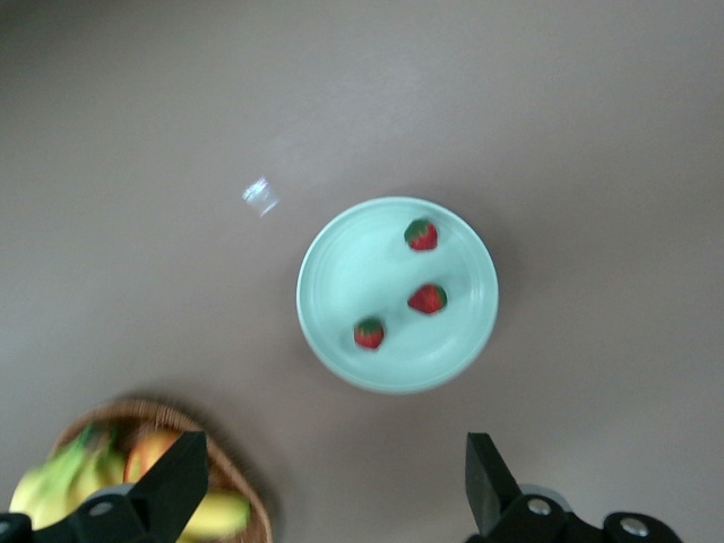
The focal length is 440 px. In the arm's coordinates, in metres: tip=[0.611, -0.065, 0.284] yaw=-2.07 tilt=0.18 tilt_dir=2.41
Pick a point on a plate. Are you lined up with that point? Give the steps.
Plate: pixel (360, 272)
Going straight down, the gripper lands at: (366, 263)
Offset right in the image ≈ -0.007 m
Offset up in the image ≈ -0.008 m
Image right, in the arm's axes = (cos(yaw), sin(yaw)) = (cos(-2.07), sin(-2.07)) = (-0.479, -0.878)
Image up, in the arm's axes = (-sin(yaw), cos(yaw)) = (0.878, -0.479)
Move = offset right × image right + offset up × image up = -0.007 × (-0.479, -0.878) + (-0.008) × (0.878, -0.479) = (-0.004, 0.010) m
Goal = tip + move = (0.611, -0.065) + (-0.004, 0.010) = (0.607, -0.055) m
Distance to move = √((-0.004)² + 0.010²) = 0.011 m
Lined up (within 0.02 m)? 0.011 < 0.02, so yes
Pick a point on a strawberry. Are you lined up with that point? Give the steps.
Strawberry: pixel (421, 234)
Going straight down, the gripper lands at: (366, 263)
Offset right in the image ≈ 0.052 m
Offset up in the image ≈ 0.034 m
Image right, in the arm's axes = (cos(yaw), sin(yaw)) = (cos(-2.07), sin(-2.07)) = (-0.479, -0.878)
Image up, in the arm's axes = (-sin(yaw), cos(yaw)) = (0.878, -0.479)
Move = offset right × image right + offset up × image up = 0.052 × (-0.479, -0.878) + 0.034 × (0.878, -0.479) = (0.005, -0.062) m
Goal = tip + move = (0.611, -0.065) + (0.005, -0.062) = (0.616, -0.127) m
Distance to move = √(0.005² + (-0.062)²) = 0.062 m
Lined up (within 0.02 m)? 0.062 ≥ 0.02, so no
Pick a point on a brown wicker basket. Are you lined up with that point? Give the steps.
Brown wicker basket: pixel (137, 417)
Going straight down, the gripper lands at: (366, 263)
Offset right in the image ≈ -0.252 m
Offset up in the image ≈ -0.161 m
Image right, in the arm's axes = (cos(yaw), sin(yaw)) = (cos(-2.07), sin(-2.07)) = (-0.479, -0.878)
Image up, in the arm's axes = (-sin(yaw), cos(yaw)) = (0.878, -0.479)
Move = offset right × image right + offset up × image up = -0.252 × (-0.479, -0.878) + (-0.161) × (0.878, -0.479) = (-0.021, 0.298) m
Goal = tip + move = (0.611, -0.065) + (-0.021, 0.298) = (0.590, 0.233) m
Distance to move = √((-0.021)² + 0.298²) = 0.299 m
Lined up (within 0.02 m)? 0.299 ≥ 0.02, so no
